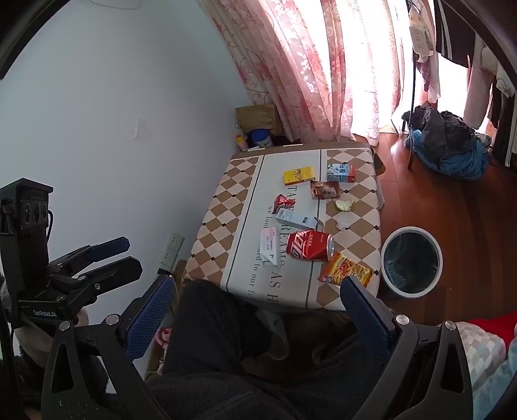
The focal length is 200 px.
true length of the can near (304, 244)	4.5 inches
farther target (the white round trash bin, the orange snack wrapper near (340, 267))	the white round trash bin
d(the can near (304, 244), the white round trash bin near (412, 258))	22.2 inches
